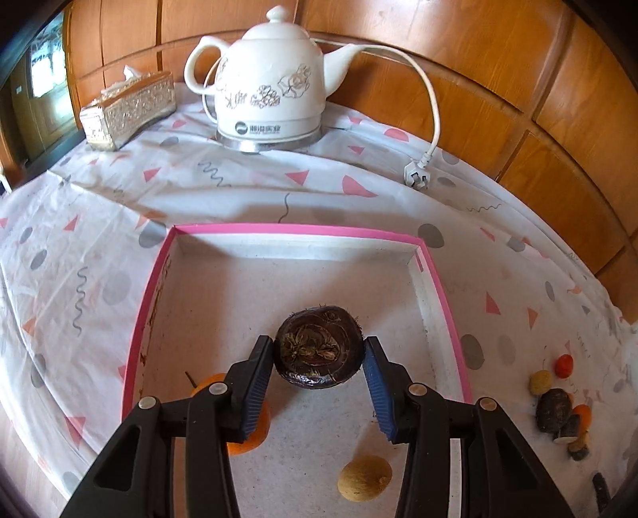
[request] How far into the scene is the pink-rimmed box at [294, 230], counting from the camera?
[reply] 16.4 cm
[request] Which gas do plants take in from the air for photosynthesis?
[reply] Carbon dioxide
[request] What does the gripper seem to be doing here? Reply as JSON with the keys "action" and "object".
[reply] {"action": "gripping", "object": "dark brown round item"}
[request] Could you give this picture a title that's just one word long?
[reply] Grasping
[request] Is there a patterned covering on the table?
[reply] Yes, the table has a white covering printed with colourful shapes and squiggles.
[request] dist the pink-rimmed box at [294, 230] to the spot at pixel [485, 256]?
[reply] 21.0 cm
